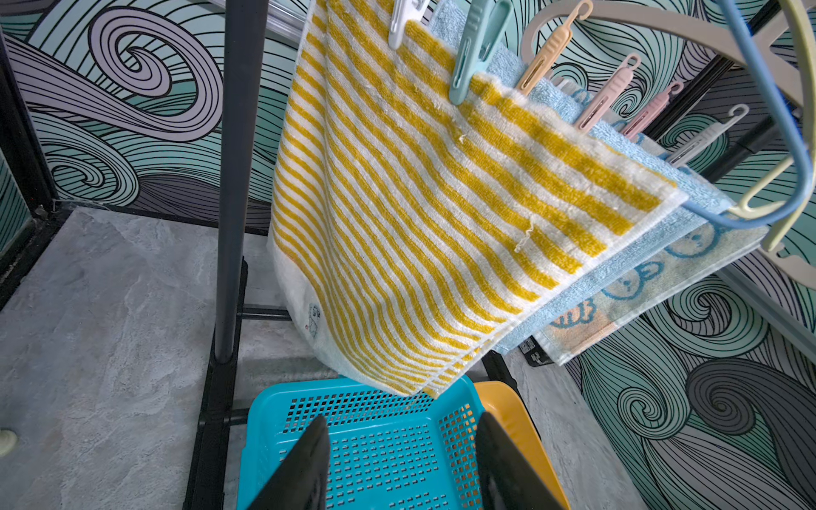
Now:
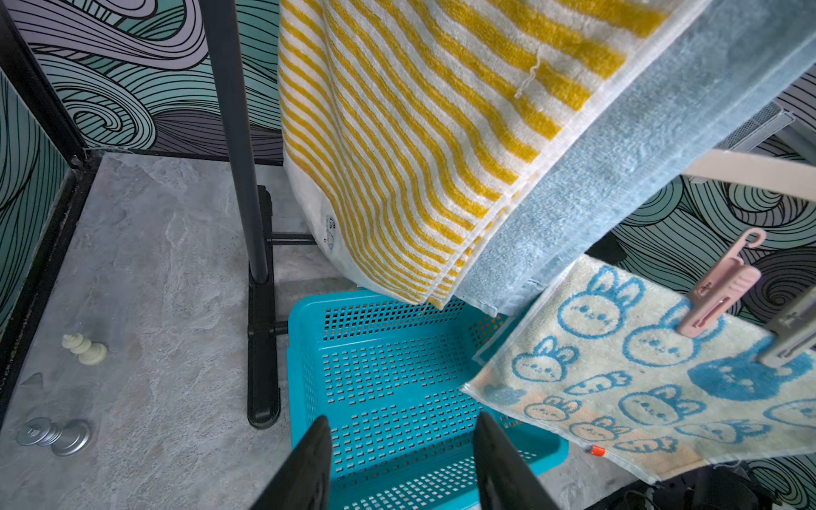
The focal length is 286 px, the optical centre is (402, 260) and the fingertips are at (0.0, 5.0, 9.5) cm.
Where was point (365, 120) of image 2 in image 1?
[357, 229]
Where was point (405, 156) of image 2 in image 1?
[400, 268]
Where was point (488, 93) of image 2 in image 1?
[486, 237]
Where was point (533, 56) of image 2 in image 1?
[526, 220]
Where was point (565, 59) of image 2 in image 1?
[555, 231]
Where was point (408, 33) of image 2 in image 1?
[410, 173]
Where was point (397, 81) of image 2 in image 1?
[396, 206]
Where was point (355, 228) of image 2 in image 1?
[345, 324]
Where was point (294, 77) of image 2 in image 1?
[290, 178]
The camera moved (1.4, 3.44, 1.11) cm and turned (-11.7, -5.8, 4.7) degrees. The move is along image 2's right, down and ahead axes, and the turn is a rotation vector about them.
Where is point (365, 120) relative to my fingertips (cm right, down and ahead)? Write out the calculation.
Same point in image 1: (357, 229)
Lens distortion: small, but non-square pixels can throw off triangulation
Estimated depth ≈ 21.5 cm
Right of the camera ≈ -2.8 cm
Down from the camera ≈ -9.8 cm
Offset = (right, down, depth) - fingertips = (-2.8, -9.8, 21.5) - (0.0, 5.0, 9.5) = (-2.8, -14.8, 12.0) cm
Between the fingers? no
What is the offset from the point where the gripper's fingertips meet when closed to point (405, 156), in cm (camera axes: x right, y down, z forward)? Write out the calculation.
Same point in image 1: (400, 268)
Lens distortion: small, but non-square pixels can throw off triangulation
Estimated depth ≈ 20.1 cm
Right of the camera ≈ 0.2 cm
Down from the camera ≈ -6.8 cm
Offset = (right, down, depth) - fingertips = (0.2, -6.8, 20.1) - (0.0, 5.0, 9.5) = (0.2, -11.8, 10.6) cm
Between the fingers? no
